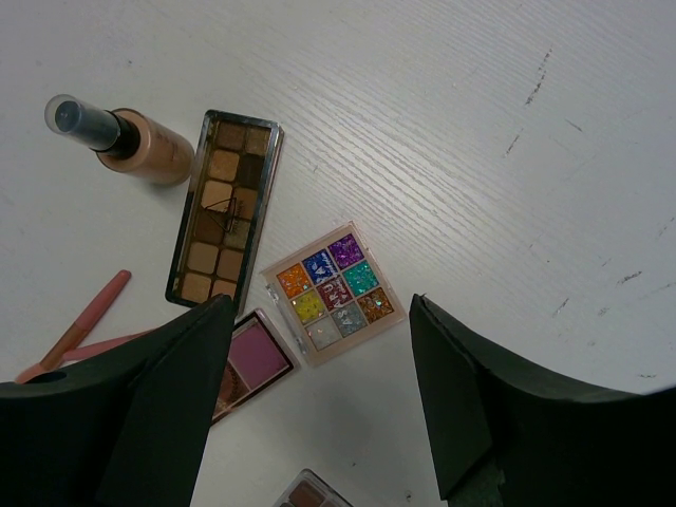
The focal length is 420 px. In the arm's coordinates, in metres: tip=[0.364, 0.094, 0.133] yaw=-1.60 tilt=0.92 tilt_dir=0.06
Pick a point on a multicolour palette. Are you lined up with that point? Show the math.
Multicolour palette: pixel (330, 289)
Spot straight below the gripper: (348, 291)
Error right in the image ≈ -0.012 m
Error up in the image ≈ 0.002 m
Image right, in the arm's axes = (cos(yaw), sin(yaw)) = (cos(-1.60), sin(-1.60)) = (-0.029, -1.000)
Image up, in the arm's axes = (-sin(yaw), cos(yaw)) = (1.000, -0.029)
Move = error right · image right + error up · image up = -0.012 · (-0.029, -1.000) + 0.002 · (1.000, -0.029) = (0.002, 0.012) m
New position = tip + move = (0.364, 0.094) + (0.002, 0.012) = (0.366, 0.106) m
Distance to move = √(0.002² + 0.012²) = 0.012 m
Lined up (within 0.02 m)? 0.012 < 0.02, so yes
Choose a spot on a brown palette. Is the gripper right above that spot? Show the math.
Brown palette: pixel (238, 150)
Spot straight below the gripper: (348, 291)
Error right in the image ≈ -0.074 m
Error up in the image ≈ 0.092 m
Image right, in the arm's axes = (cos(yaw), sin(yaw)) = (cos(-1.60), sin(-1.60)) = (-0.029, -1.000)
Image up, in the arm's axes = (-sin(yaw), cos(yaw)) = (1.000, -0.029)
Move = error right · image right + error up · image up = -0.074 · (-0.029, -1.000) + 0.092 · (1.000, -0.029) = (0.094, 0.071) m
New position = tip + move = (0.364, 0.094) + (0.094, 0.071) = (0.458, 0.165) m
Distance to move = √(0.094² + 0.071²) = 0.118 m
Lined up (within 0.02 m)? 0.118 ≥ 0.02, so no
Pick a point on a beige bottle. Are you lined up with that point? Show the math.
Beige bottle: pixel (132, 145)
Spot straight below the gripper: (348, 291)
Error right in the image ≈ -0.114 m
Error up in the image ≈ 0.081 m
Image right, in the arm's axes = (cos(yaw), sin(yaw)) = (cos(-1.60), sin(-1.60)) = (-0.029, -1.000)
Image up, in the arm's axes = (-sin(yaw), cos(yaw)) = (1.000, -0.029)
Move = error right · image right + error up · image up = -0.114 · (-0.029, -1.000) + 0.081 · (1.000, -0.029) = (0.084, 0.112) m
New position = tip + move = (0.364, 0.094) + (0.084, 0.112) = (0.448, 0.206) m
Distance to move = √(0.084² + 0.112²) = 0.140 m
Lined up (within 0.02 m)? 0.140 ≥ 0.02, so no
